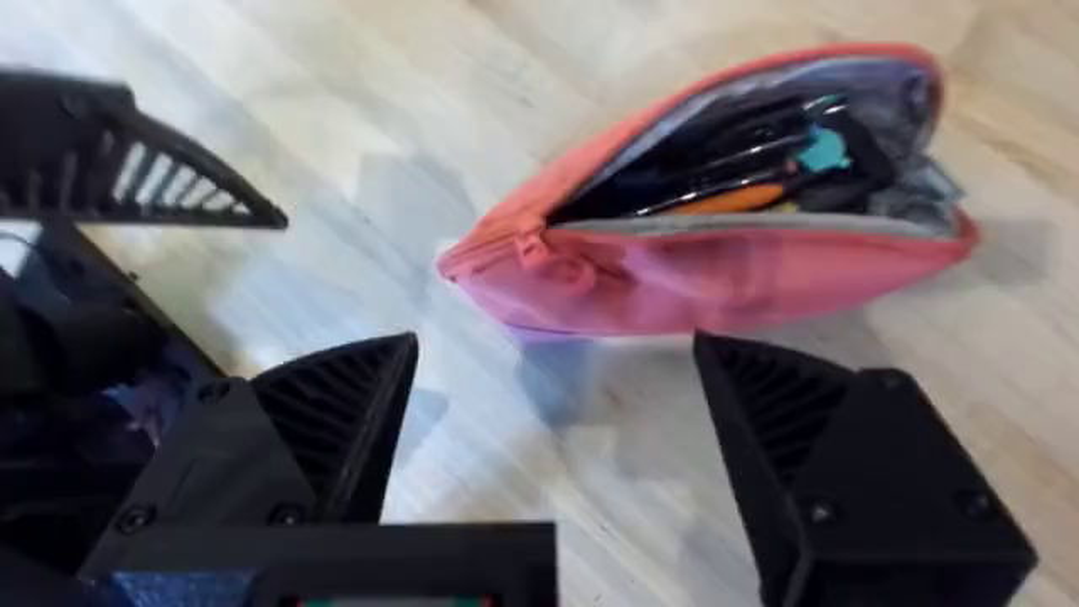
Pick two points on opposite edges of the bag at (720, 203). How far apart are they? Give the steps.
Physical size ≈ 21.0 cm
Edges: (441, 270), (926, 155)
Size in pixels = √((926 − 441)² + (270 − 155)²) = 498 px
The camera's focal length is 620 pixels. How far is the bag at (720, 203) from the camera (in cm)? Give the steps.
Depth = focal length × physical size ÷ size in pixels = 620 × 21.0 ÷ 498 = 26.1 cm
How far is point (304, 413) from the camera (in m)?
0.176
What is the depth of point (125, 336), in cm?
39.7
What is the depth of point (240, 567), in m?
0.118
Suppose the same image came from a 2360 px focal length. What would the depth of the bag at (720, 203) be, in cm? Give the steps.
Depth = focal length × physical size ÷ size in pixels = 2360 × 21.0 ÷ 498 = 99.5 cm
